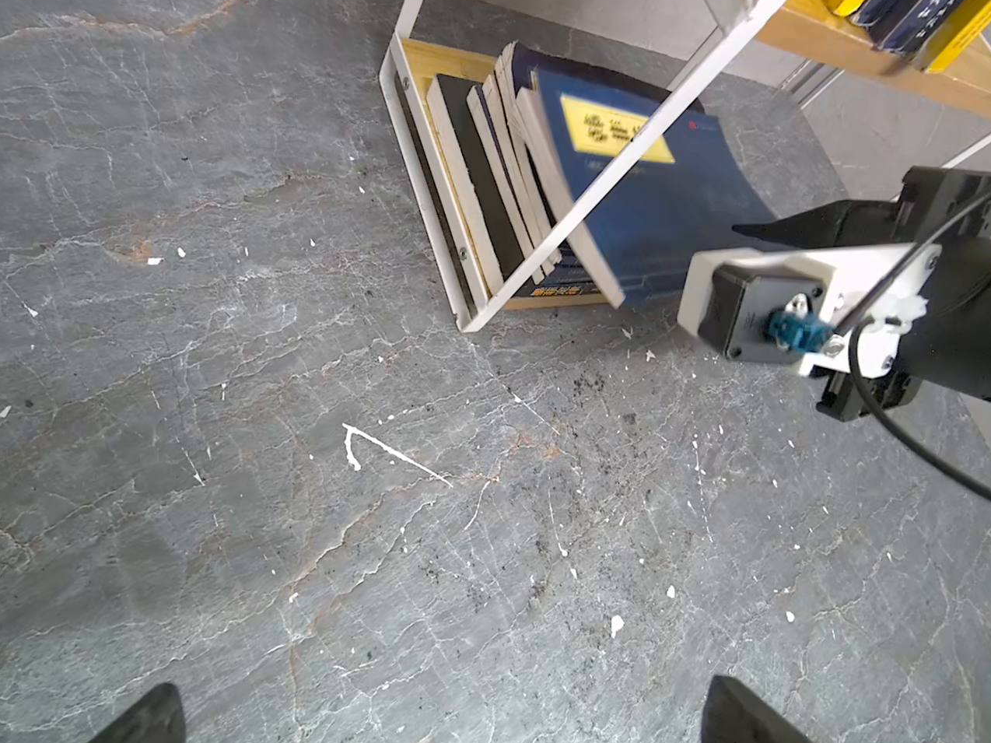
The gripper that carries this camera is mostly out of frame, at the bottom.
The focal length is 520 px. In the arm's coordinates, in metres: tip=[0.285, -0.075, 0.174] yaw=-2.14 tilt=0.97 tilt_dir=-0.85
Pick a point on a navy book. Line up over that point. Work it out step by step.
Navy book: pixel (673, 207)
Where the gripper would land: (304, 706)
Error right in the image ≈ 0.181 m
Error up in the image ≈ 0.253 m
Image right, in the arm's axes = (cos(yaw), sin(yaw)) = (cos(-2.14), sin(-2.14)) = (-0.539, -0.842)
Image up, in the arm's axes = (-sin(yaw), cos(yaw)) = (0.842, -0.539)
Move = error right × image right + error up × image up = 0.181 × (-0.539, -0.842) + 0.253 × (0.842, -0.539) = (0.115, -0.289) m
Goal = tip + move = (0.285, -0.075) + (0.115, -0.289) = (0.400, -0.364) m
Distance to move = √(0.115² + (-0.289)²) = 0.311 m
Lined up to begin with (within 0.02 m)? 0.311 ≥ 0.02, so no
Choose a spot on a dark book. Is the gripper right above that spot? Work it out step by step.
Dark book: pixel (916, 9)
Where the gripper would land: (304, 706)
Error right in the image ≈ 0.173 m
Error up in the image ≈ 0.221 m
Image right, in the arm's axes = (cos(yaw), sin(yaw)) = (cos(-2.14), sin(-2.14)) = (-0.539, -0.842)
Image up, in the arm's axes = (-sin(yaw), cos(yaw)) = (0.842, -0.539)
Move = error right × image right + error up × image up = 0.173 × (-0.539, -0.842) + 0.221 × (0.842, -0.539) = (0.093, -0.265) m
Goal = tip + move = (0.285, -0.075) + (0.093, -0.265) = (0.378, -0.340) m
Distance to move = √(0.093² + (-0.265)²) = 0.281 m
Lined up (within 0.02 m)? 0.281 ≥ 0.02, so no
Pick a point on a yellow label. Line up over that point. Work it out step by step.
Yellow label: pixel (600, 126)
Where the gripper would land: (304, 706)
Error right in the image ≈ 0.125 m
Error up in the image ≈ 0.284 m
Image right, in the arm's axes = (cos(yaw), sin(yaw)) = (cos(-2.14), sin(-2.14)) = (-0.539, -0.842)
Image up, in the arm's axes = (-sin(yaw), cos(yaw)) = (0.842, -0.539)
Move = error right × image right + error up × image up = 0.125 × (-0.539, -0.842) + 0.284 × (0.842, -0.539) = (0.172, -0.258) m
Goal = tip + move = (0.285, -0.075) + (0.172, -0.258) = (0.457, -0.333) m
Distance to move = √(0.172² + (-0.258)²) = 0.310 m
Lined up to begin with (within 0.02 m)? 0.310 ≥ 0.02, so no
